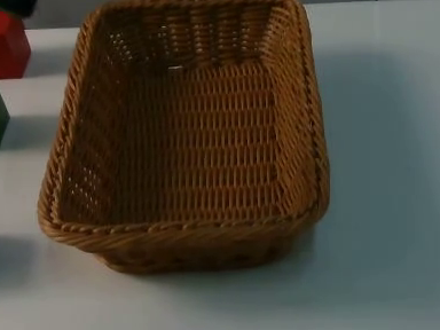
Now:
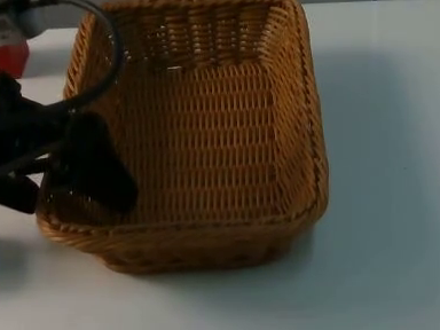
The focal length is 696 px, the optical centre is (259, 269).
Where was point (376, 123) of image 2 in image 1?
[377, 123]
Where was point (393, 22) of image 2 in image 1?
[394, 22]
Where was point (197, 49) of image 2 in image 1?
[199, 49]
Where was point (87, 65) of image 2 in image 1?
[89, 65]
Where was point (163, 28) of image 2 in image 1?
[164, 28]
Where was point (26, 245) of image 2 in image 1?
[34, 245]
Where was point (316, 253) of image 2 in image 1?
[317, 253]
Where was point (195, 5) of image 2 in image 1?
[196, 5]
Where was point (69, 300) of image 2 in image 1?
[70, 300]
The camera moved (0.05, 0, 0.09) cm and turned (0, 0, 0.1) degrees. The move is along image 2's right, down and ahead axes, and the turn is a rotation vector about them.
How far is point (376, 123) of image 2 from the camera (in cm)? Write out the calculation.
In image 1: (377, 123)
Lens distortion: small
Corrected for the turn = (377, 123) rotated by (0, 0, -0.1) degrees = (377, 123)
Parallax in x = 377 − 376 = 1 px, too small to triangulate
Depth ≈ 61.2 cm
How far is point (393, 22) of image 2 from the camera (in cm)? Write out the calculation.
In image 1: (394, 22)
Lens distortion: small
Corrected for the turn = (394, 22) rotated by (0, 0, -0.1) degrees = (394, 22)
Parallax in x = 394 − 393 = 1 px, too small to triangulate
Depth ≈ 71.7 cm
